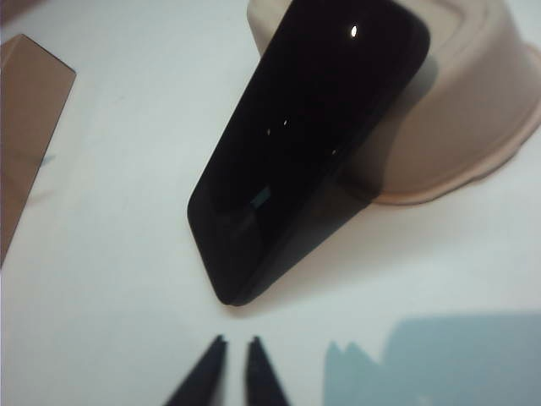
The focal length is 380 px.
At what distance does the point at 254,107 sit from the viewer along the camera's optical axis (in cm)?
19.4

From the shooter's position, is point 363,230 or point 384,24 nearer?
point 384,24

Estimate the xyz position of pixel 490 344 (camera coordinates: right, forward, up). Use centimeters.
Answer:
(8.3, 14.8, -5.5)

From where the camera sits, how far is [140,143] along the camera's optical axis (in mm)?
322

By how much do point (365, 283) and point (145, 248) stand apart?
0.157 metres

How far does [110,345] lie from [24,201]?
0.210m

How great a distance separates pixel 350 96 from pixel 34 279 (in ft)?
0.977

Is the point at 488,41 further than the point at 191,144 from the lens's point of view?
No

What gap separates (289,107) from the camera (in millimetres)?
177

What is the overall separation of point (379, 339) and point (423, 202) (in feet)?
0.219

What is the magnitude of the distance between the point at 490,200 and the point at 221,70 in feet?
0.729

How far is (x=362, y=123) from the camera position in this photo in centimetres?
15.2

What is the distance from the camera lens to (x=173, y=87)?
0.334 metres

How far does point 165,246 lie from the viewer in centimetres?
25.7

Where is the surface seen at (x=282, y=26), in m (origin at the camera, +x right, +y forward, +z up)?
(0.003, 0.180, 0.082)

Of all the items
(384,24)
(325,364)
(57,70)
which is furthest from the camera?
(57,70)

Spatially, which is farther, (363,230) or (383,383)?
(363,230)

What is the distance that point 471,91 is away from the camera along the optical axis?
0.153 metres

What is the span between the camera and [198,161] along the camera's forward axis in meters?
0.277

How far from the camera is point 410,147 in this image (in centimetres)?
16.5

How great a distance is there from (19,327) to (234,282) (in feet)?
0.687

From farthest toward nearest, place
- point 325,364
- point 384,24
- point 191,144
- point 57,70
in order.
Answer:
point 57,70
point 191,144
point 325,364
point 384,24

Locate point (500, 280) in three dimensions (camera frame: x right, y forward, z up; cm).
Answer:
(9.0, 15.5, -3.2)
